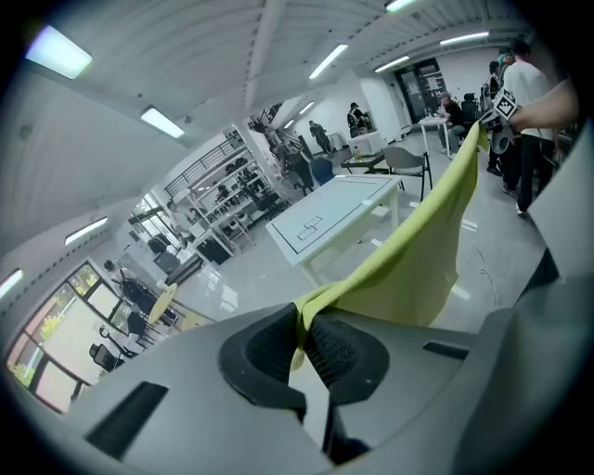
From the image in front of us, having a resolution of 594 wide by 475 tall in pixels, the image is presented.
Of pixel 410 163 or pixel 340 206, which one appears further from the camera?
pixel 410 163

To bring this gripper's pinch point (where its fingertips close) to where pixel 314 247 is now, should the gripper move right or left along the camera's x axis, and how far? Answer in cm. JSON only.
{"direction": "right", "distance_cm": 7.8}

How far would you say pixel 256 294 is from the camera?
7.036 ft

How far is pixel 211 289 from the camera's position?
113.80 inches

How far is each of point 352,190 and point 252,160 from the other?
163.15 inches

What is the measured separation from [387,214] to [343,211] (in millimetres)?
1681

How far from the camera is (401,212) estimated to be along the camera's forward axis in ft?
6.206

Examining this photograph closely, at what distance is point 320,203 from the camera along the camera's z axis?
42.35 inches

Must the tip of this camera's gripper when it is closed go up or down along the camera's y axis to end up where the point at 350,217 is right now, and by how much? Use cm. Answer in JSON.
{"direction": "up", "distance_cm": 15.0}

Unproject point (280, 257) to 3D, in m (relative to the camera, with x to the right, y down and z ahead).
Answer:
(-0.311, 0.419, 2.585)

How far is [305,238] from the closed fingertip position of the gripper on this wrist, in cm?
71.1

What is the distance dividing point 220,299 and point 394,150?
379.2 centimetres

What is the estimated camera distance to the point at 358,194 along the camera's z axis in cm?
90.3

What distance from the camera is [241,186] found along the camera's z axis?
364.1 cm

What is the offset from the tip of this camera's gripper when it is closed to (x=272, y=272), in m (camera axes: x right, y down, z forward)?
(-0.443, 0.595, 2.273)

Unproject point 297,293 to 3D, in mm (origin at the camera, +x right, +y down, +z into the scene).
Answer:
(-2, 784, 1803)

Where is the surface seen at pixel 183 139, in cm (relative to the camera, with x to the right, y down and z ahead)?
(-336.2, -281.1, 302.2)

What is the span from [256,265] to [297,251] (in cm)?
222.1

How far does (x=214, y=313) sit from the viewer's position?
222.2 cm

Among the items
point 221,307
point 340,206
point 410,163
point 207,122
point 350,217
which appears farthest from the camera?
point 207,122

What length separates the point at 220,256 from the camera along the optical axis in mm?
3540

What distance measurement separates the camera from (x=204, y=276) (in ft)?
11.738

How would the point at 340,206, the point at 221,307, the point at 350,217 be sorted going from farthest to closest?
the point at 221,307, the point at 340,206, the point at 350,217

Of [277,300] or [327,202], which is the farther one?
[277,300]

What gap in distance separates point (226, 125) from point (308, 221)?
4922 millimetres

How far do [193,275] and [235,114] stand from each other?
553.3 cm

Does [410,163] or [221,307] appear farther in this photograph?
[221,307]
